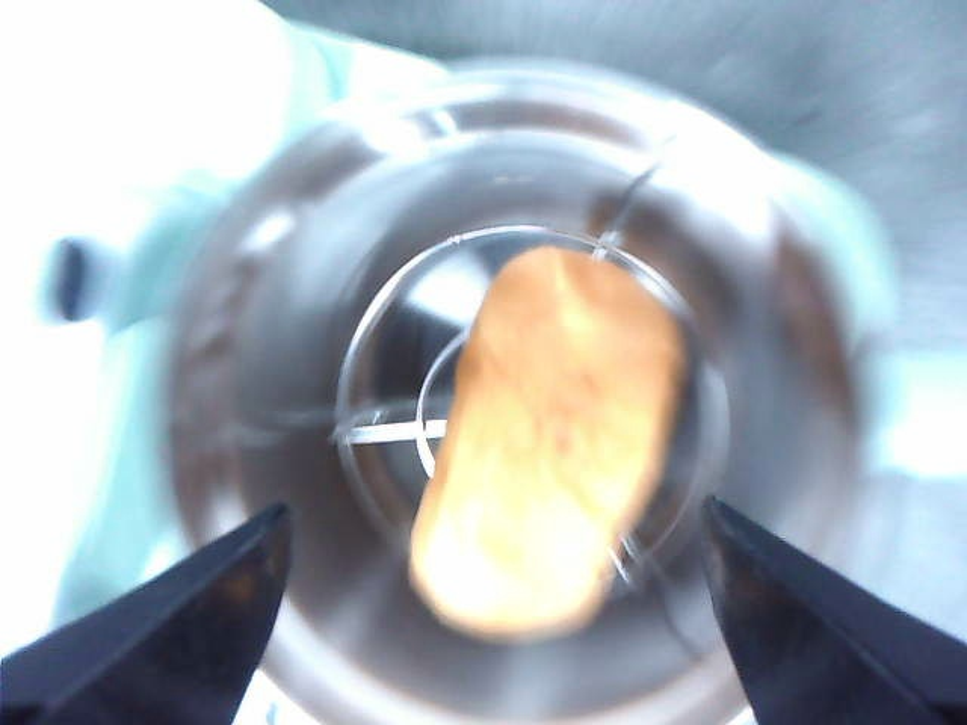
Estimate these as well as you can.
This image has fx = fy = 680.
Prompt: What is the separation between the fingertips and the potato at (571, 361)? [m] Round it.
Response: 0.05

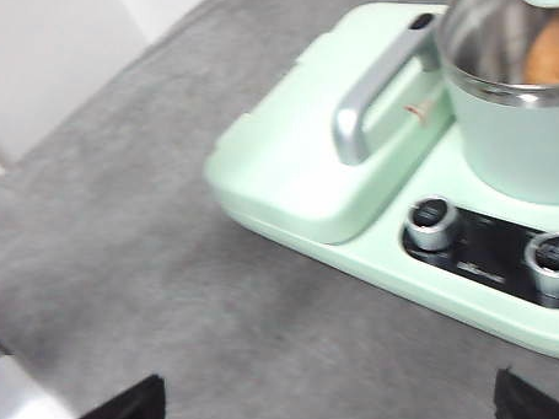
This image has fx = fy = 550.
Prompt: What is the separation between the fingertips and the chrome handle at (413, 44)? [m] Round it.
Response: 0.34

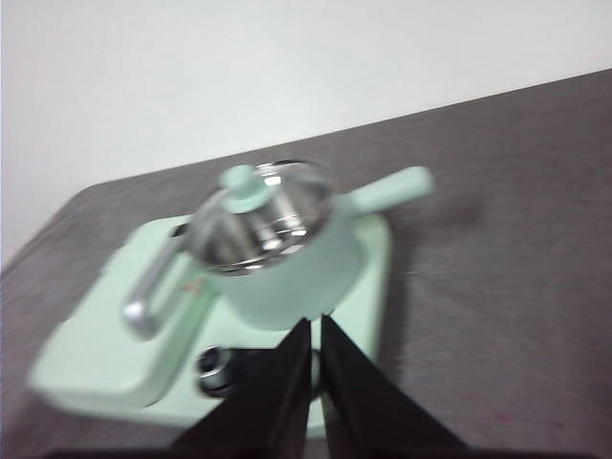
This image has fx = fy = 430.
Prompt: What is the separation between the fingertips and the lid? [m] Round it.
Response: 0.28

